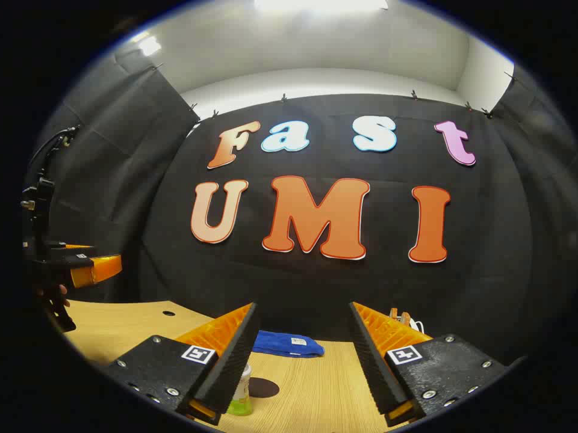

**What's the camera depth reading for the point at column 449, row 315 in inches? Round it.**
The scene depth at the point at column 449, row 315 is 15in.

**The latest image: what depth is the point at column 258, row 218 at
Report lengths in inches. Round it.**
As far as I can tell, the point at column 258, row 218 is 29in from the camera.

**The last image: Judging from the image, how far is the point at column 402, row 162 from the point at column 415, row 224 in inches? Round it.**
The point at column 402, row 162 and the point at column 415, row 224 are 12in apart.

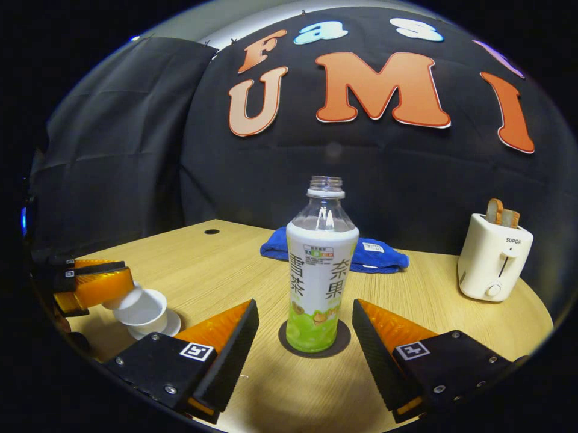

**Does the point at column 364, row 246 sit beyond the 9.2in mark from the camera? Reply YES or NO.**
YES.

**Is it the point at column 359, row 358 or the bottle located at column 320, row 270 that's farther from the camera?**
Checking the point at column 359, row 358 against the bottle located at column 320, row 270, the farther from the camera turns out to be the point at column 359, row 358.

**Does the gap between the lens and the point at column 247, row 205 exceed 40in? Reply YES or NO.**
NO.

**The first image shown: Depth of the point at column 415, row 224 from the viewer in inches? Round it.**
The distance from the camera to the point at column 415, row 224 is 21in.

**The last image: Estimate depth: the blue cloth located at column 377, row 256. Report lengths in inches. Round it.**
The blue cloth located at column 377, row 256 appears at a camera distance of 14in.

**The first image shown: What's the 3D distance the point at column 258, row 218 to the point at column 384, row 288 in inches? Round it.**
The straight-line distance between the point at column 258, row 218 and the point at column 384, row 288 is 21in.

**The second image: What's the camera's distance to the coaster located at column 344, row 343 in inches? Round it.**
The distance from the camera to the coaster located at column 344, row 343 comes out to 7in.

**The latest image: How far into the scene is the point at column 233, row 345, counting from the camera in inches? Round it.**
The range from the camera to the point at column 233, row 345 is 3in.

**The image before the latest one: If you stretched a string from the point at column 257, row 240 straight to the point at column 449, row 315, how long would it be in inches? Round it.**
In the real scene, the point at column 257, row 240 and the point at column 449, row 315 are separated by 30in, point to point.

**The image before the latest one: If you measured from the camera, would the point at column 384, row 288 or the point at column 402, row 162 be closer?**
Comparing how far the point at column 384, row 288 and the point at column 402, row 162 are from the camera, the nearer is the point at column 384, row 288.

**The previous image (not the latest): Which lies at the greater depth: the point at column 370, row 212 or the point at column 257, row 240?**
Checking the point at column 370, row 212 against the point at column 257, row 240, the farther from the camera turns out to be the point at column 257, row 240.

